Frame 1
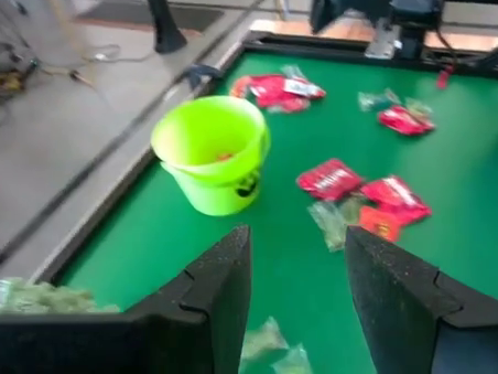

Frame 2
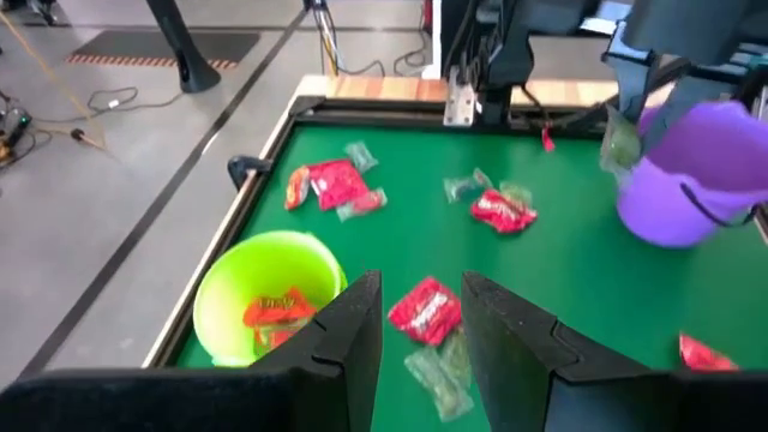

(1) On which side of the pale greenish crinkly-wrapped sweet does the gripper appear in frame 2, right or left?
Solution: left
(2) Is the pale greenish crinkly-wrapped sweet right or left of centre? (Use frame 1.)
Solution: left
